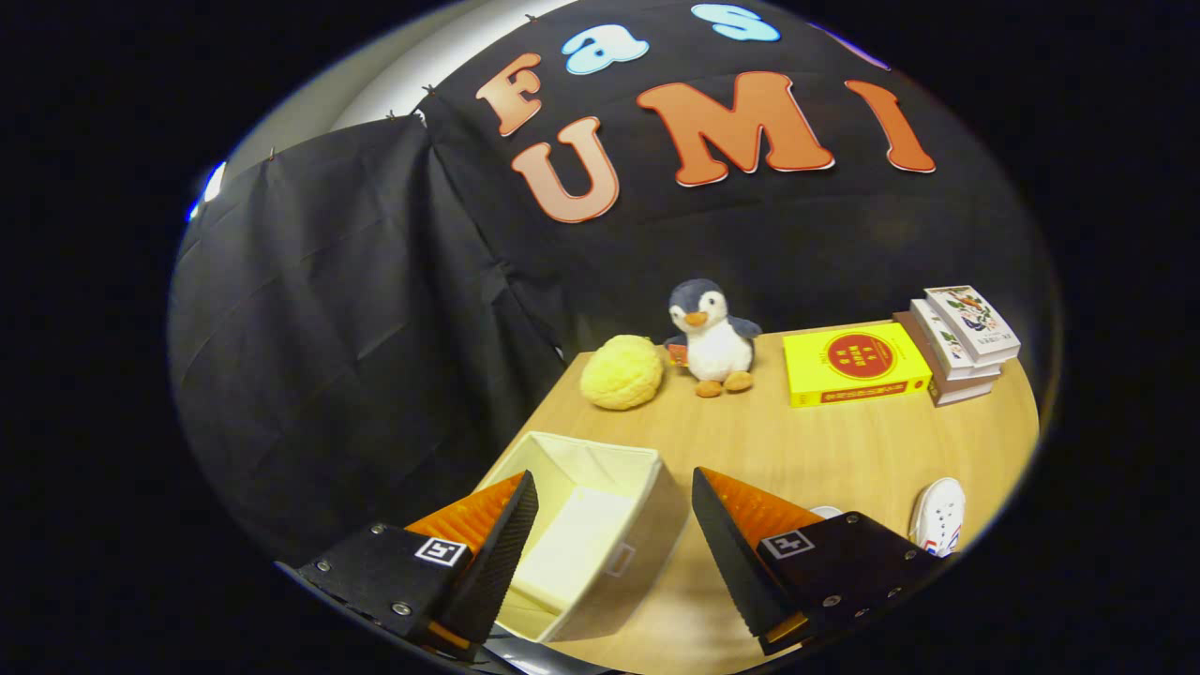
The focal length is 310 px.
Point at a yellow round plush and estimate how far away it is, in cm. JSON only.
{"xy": [622, 371], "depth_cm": 53.6}
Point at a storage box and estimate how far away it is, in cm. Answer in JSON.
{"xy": [610, 518], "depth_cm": 36.0}
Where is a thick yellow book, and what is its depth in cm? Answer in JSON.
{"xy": [851, 364], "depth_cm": 39.9}
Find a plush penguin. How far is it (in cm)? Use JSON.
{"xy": [718, 336], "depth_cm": 49.8}
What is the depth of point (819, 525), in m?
0.07
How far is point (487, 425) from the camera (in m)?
1.02
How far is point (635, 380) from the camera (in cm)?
53.4
